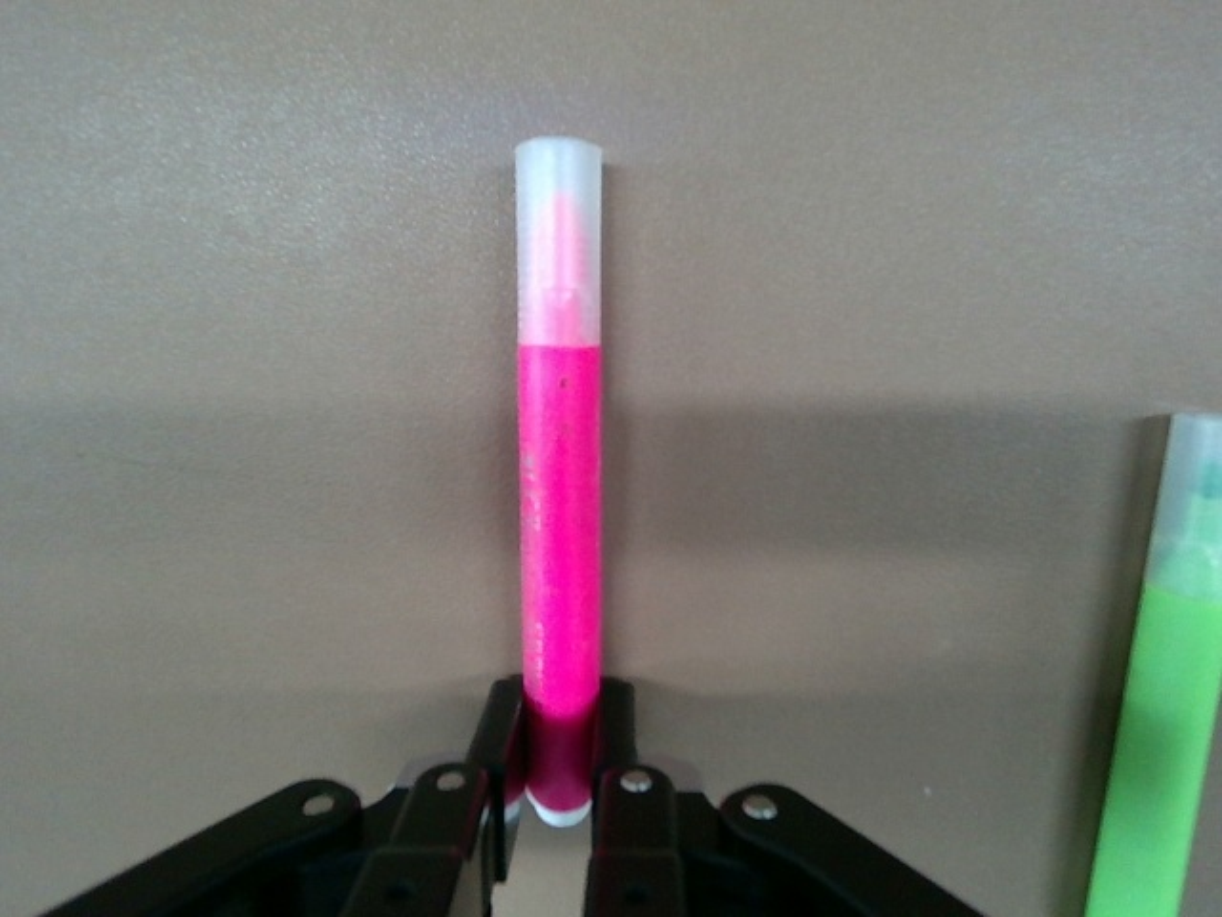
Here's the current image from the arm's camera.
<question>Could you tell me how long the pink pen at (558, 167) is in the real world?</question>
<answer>~12.8 centimetres</answer>
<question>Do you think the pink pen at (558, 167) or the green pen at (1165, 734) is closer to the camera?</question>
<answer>The pink pen</answer>
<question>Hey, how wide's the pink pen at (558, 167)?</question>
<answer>~1.5 centimetres</answer>
